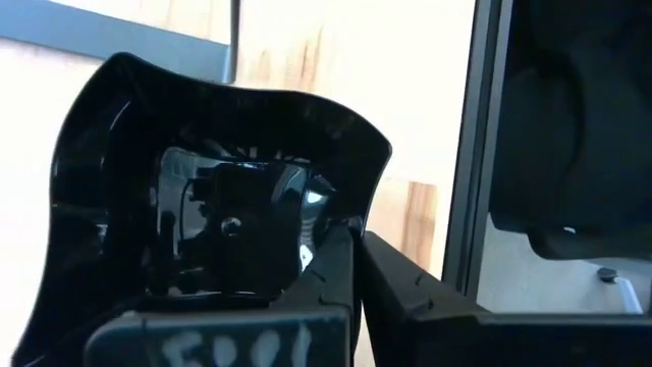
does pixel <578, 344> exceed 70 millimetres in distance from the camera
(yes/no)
no
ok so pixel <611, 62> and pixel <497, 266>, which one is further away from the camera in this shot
pixel <497, 266>
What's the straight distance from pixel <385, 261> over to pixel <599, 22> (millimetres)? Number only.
531
